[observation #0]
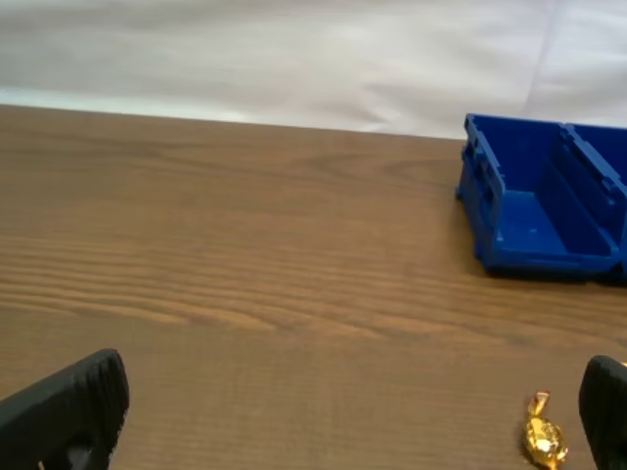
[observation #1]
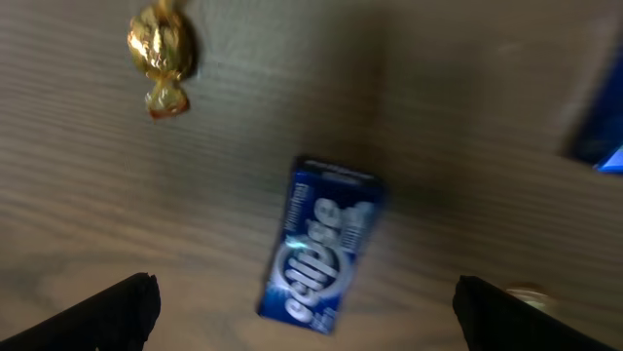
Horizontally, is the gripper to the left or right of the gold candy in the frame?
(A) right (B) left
(A)
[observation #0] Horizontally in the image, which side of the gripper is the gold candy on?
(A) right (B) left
(A)
